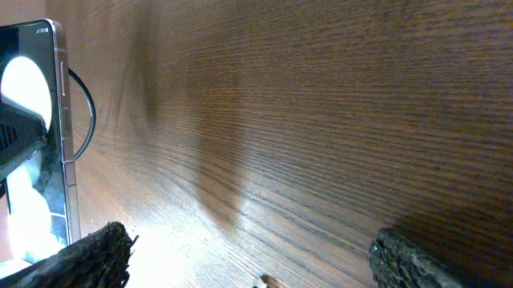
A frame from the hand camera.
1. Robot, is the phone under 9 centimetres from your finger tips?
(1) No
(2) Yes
1
